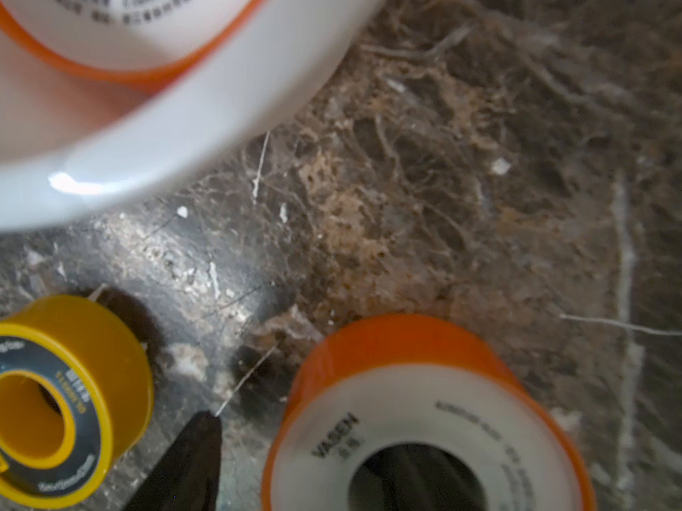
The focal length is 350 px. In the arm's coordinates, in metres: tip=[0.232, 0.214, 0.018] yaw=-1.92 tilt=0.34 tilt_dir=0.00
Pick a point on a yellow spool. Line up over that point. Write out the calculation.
Yellow spool: pixel (46, 381)
Spot straight below the gripper: (301, 427)
Gap right in the picture ≈ -0.069 m
Gap up in the picture ≈ 0.012 m
Picture right, in the arm's axes = (cos(yaw), sin(yaw)) = (cos(-1.92), sin(-1.92)) = (-0.342, -0.940)
Picture up, in the arm's axes = (-sin(yaw), cos(yaw)) = (0.940, -0.342)
Move = gap right × picture right + gap up × picture up = -0.069 × (-0.342, -0.940) + 0.012 × (0.940, -0.342) = (0.035, 0.061) m
Target = tip + move = (0.232, 0.214) + (0.035, 0.061) = (0.267, 0.275) m
Length of the move = √(0.035² + 0.061²) = 0.070 m
Already lined up (within 0.02 m)? 0.070 ≥ 0.02, so no
